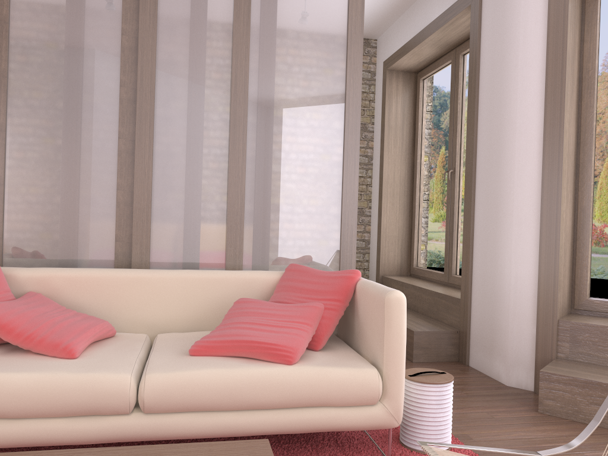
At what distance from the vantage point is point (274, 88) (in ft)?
10.4

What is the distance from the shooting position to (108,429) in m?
1.99

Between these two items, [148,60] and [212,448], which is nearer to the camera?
[212,448]

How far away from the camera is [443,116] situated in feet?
17.2

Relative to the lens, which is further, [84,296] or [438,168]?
[438,168]

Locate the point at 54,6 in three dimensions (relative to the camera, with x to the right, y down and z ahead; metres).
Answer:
(-1.42, -1.26, 2.99)

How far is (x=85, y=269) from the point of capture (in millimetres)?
2743

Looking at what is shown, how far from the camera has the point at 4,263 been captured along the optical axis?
2955 millimetres

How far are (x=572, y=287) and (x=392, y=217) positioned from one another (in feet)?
8.14

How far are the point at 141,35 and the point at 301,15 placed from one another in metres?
0.95

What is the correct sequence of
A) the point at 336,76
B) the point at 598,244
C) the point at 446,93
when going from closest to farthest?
the point at 336,76 < the point at 598,244 < the point at 446,93

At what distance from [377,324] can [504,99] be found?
212 centimetres

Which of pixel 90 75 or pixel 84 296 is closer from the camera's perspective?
pixel 84 296

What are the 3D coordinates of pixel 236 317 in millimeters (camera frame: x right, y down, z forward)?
(-319, 426, 2491)

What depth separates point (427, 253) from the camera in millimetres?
5505

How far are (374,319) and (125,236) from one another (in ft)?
5.16

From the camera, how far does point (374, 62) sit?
625 cm

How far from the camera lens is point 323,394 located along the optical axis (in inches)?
84.3

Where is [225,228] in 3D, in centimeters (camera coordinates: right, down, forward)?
(-47, 0, 316)

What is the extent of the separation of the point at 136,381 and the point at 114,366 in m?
0.12

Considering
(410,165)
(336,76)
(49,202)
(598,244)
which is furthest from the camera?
(410,165)

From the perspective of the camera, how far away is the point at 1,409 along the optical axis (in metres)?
1.90

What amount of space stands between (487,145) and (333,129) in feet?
4.21
